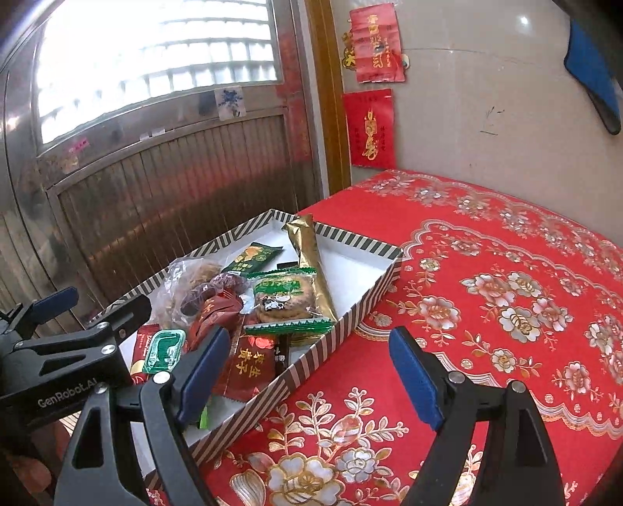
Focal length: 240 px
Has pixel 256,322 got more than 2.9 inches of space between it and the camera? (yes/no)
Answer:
yes
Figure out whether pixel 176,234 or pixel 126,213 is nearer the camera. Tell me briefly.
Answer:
Pixel 126,213 is the nearer one.
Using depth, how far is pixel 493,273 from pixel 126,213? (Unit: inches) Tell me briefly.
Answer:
Estimated: 25.1 inches.
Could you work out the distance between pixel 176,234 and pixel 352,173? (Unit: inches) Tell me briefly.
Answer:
I get 23.9 inches.
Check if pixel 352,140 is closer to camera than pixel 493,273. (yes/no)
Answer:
no
